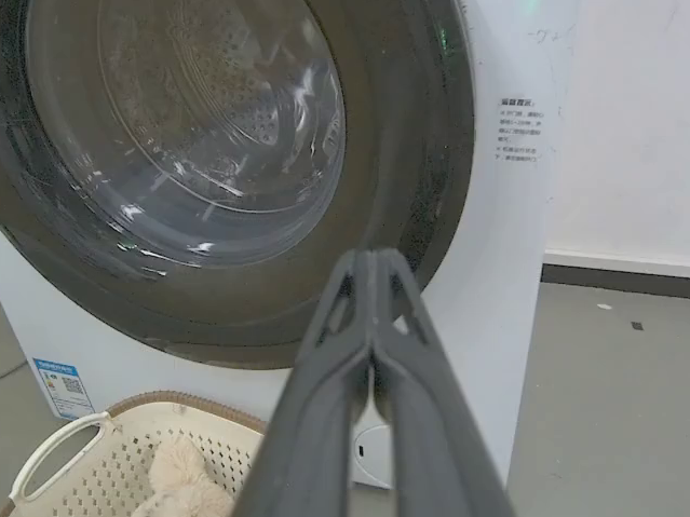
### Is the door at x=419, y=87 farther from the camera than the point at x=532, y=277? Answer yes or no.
no

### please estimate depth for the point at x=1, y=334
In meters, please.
0.969 meters.

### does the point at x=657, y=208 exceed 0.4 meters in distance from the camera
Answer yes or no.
yes

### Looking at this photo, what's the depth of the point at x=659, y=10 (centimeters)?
Depth: 71.2 centimeters.

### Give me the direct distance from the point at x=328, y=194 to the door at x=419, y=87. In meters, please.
Somewhere around 0.145 meters.

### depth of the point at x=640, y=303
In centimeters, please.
Maybe 93.0 centimeters.

